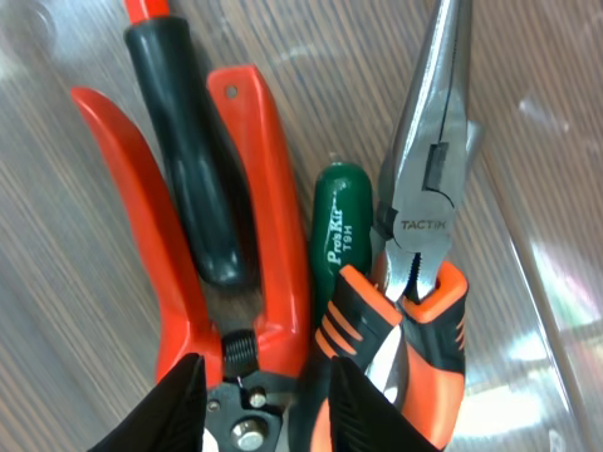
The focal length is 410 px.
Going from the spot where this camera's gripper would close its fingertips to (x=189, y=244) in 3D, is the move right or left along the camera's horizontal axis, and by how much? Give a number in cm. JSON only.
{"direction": "left", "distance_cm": 2.3}

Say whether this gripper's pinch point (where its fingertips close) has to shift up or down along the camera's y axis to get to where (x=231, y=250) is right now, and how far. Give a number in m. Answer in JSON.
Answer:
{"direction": "up", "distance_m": 0.028}

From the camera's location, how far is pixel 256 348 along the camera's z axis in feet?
0.392

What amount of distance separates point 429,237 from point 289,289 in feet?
0.127

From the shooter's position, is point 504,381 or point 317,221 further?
point 504,381

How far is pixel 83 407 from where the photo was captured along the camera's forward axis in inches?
6.06

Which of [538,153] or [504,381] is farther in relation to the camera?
[504,381]

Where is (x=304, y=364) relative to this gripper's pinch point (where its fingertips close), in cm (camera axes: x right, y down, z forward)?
(0.9, 0.7, 2.7)

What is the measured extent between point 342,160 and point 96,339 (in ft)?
0.363

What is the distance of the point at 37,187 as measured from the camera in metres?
0.131

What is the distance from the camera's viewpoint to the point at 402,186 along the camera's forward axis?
0.098 metres

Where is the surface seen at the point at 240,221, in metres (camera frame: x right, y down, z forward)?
(-0.017, -0.001, 0.111)

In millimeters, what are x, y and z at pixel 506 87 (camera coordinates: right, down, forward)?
(60, -41, 124)

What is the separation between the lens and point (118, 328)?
0.145 metres

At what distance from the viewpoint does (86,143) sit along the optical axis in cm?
12.7

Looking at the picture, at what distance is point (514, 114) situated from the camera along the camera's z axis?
0.414ft

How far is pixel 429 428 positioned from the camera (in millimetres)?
126

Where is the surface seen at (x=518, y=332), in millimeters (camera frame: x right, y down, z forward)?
(74, 36, 145)

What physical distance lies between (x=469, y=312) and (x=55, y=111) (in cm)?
15.2

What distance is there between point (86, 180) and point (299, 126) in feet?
0.239

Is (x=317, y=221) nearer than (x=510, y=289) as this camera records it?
Yes

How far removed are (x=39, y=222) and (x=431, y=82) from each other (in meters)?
0.130

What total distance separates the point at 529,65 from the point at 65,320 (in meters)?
0.175

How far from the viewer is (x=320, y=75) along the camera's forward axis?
122mm

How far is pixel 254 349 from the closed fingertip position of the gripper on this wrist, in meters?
0.026
